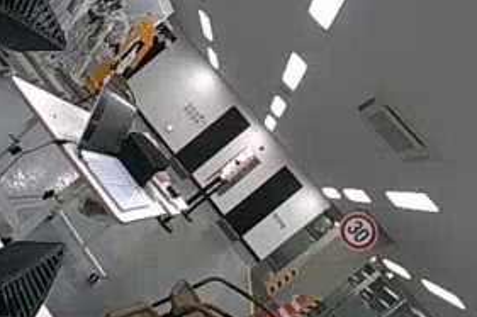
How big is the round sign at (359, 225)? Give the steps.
Actual size ≈ 45.4 cm
Edges: (359, 212), (359, 250)
Apparent size = 250 − 212 = 38 px
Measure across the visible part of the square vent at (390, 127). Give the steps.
Actual size ≈ 83.4 cm
Edges: (368, 101), (420, 161)
Apparent size = √((420 − 368)² + (161 − 101)²) = 79 px
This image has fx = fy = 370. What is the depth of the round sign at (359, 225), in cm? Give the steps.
Depth = focal length × actual size / apparent size = 370 × 45.4 / 38 = 442.1 cm
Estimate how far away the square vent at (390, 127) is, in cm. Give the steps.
Depth = focal length × actual size / apparent size = 370 × 83.4 / 79 = 390.6 cm
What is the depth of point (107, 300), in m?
2.234
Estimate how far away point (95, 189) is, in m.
1.065
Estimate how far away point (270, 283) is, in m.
7.622
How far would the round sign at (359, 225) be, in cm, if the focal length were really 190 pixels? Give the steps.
Depth = focal length × actual size / apparent size = 190 × 45.4 / 38 = 227.0 cm
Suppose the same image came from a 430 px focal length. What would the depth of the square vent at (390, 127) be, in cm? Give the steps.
Depth = focal length × actual size / apparent size = 430 × 83.4 / 79 = 453.9 cm
